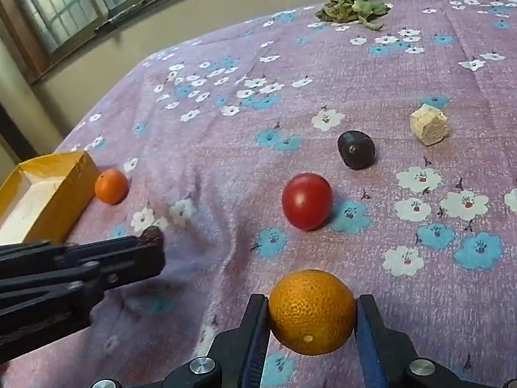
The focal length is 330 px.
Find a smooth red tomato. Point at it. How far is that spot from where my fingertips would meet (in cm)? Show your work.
Where the fingertips would meet: at (310, 309), depth ≈ 12.9 cm
Smooth red tomato: at (307, 201), depth ≈ 17.9 cm
Forward = object depth - fingertip depth = 17.9 - 12.9 = 5.0 cm
Right of the fingertips ≈ -0.2 cm
Down from the fingertips ≈ -4.6 cm
Distance = √(forward² + right² + down²) = √(5.0² + (-0.2)² + (-4.6)²) = 6.8 cm
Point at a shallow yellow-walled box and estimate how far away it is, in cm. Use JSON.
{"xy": [69, 203], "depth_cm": 27.7}
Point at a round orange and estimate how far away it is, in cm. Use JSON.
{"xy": [312, 319], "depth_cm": 10.4}
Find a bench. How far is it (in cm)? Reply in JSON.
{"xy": [500, 317], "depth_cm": 12.9}
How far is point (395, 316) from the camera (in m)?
0.147
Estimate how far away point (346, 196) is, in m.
0.202
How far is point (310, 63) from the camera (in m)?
0.351
